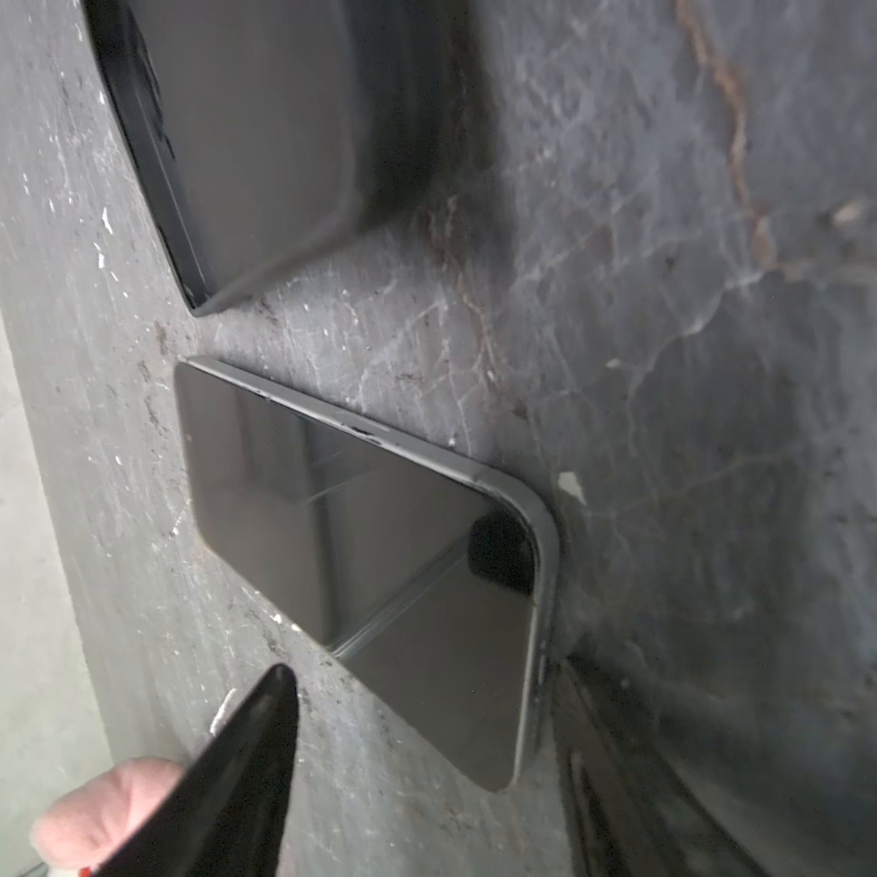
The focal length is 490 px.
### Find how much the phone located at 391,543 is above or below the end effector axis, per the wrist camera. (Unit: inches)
0.3in up

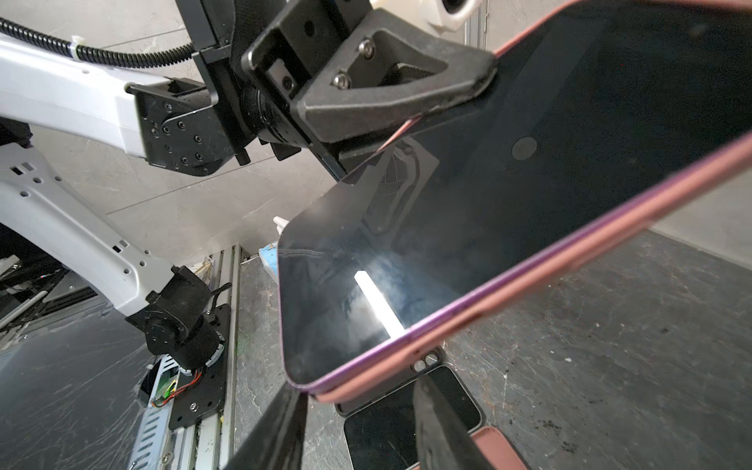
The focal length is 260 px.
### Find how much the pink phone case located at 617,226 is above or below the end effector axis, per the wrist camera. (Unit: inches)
2.6in up

